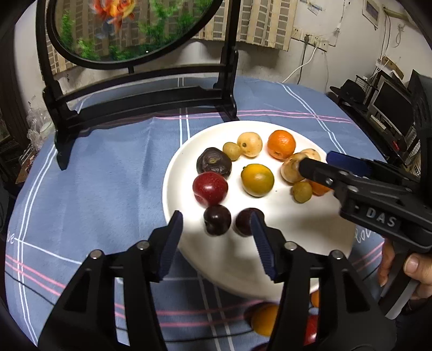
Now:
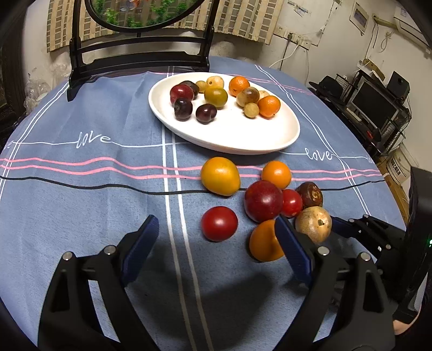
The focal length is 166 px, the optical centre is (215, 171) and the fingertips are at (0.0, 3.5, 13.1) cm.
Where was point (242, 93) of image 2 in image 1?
[289, 166]
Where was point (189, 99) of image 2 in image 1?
[223, 202]
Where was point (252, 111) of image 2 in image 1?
[303, 195]
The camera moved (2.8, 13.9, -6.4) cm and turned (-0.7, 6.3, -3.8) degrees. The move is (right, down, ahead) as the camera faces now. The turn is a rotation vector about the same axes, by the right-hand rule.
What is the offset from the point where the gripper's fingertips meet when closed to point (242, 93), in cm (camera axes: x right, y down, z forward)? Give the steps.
In image 1: (289, 166)
Lens distortion: too large to triangulate
Depth ~ 27.0 cm
Right of the camera ~ 4.7 cm
Down from the camera ~ -13.9 cm
From the fingertips = (right, down, depth) - fingertips = (4.7, -13.9, 27.0) - (0.0, 3.5, 13.1) = (4.7, -17.4, 13.9) cm
Between the fingers? no
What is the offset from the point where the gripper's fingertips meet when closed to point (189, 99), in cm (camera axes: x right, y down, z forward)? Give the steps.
In image 1: (223, 202)
Lens distortion: small
With the camera's turn undone = (223, 202) rotated by (0.7, -6.3, 3.8) degrees = (203, 200)
Parallax in y = 200 - 99 = 101 px
Pixels from centre = 200 - 171 = 29 px
Depth = (focal length * move down - pixels from centre * move ahead) / parallax = (166 * 13.9 - 29 * (-6.4)) / 101 = (2307.4 - (-185.6)) / 101 = 2493 / 101 = 24.7 cm
Right of the camera ~ -4.2 cm
Down from the camera ~ -11.6 cm
From the fingertips = (right, down, depth) - fingertips = (-4.2, -11.6, 24.7) - (0.0, 3.5, 13.1) = (-4.2, -15.1, 11.6) cm
Between the fingers? no
